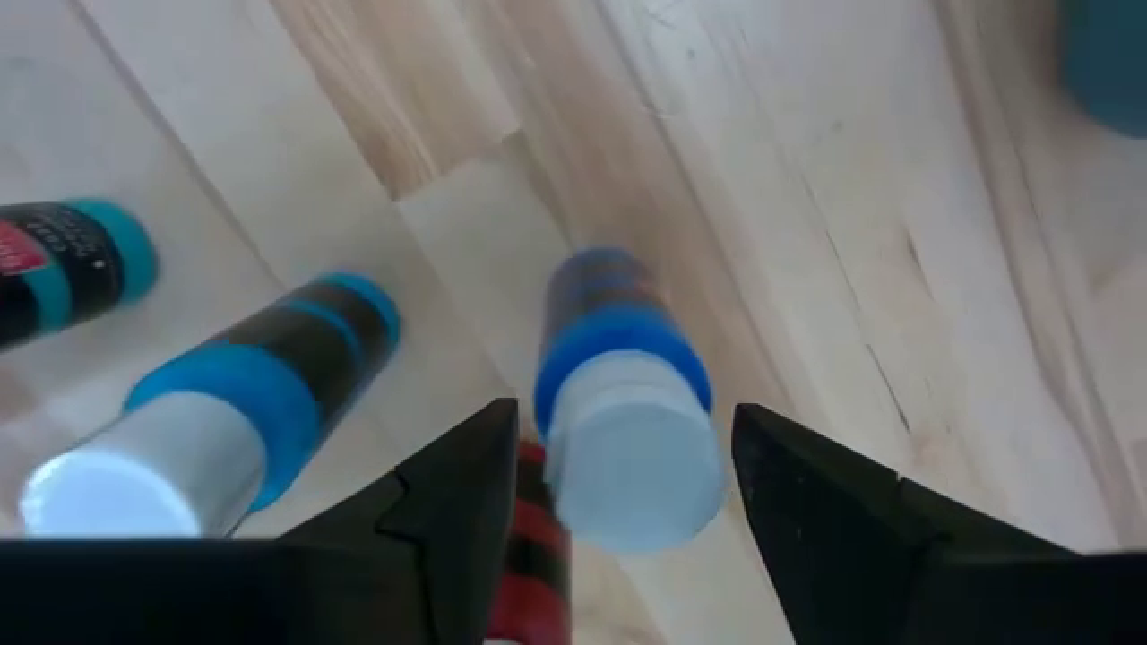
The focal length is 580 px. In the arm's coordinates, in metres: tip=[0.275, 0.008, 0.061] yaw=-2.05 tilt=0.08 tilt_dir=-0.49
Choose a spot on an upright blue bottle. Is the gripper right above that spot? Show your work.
Upright blue bottle: at (619, 439)
Spot straight below the gripper: (630, 424)
Offset right in the picture ≈ -0.004 m
Offset up in the picture ≈ 0.009 m, ignoring height (the point only appears below the landing spot because of the viewpoint)
Picture right, in the arm's axes = (cos(yaw), sin(yaw)) = (cos(-2.05), sin(-2.05)) = (-0.461, -0.887)
Picture up, in the arm's axes = (-sin(yaw), cos(yaw)) = (0.887, -0.461)
Move = offset right × picture right + offset up × picture up = -0.004 × (-0.461, -0.887) + 0.009 × (0.887, -0.461) = (0.010, -0.001) m
Target = tip + move = (0.275, 0.008) + (0.010, -0.001) = (0.285, 0.007) m
Length of the move = √(0.010² + (-0.001)²) = 0.010 m
Lined up (within 0.02 m)? 0.010 < 0.02, so yes
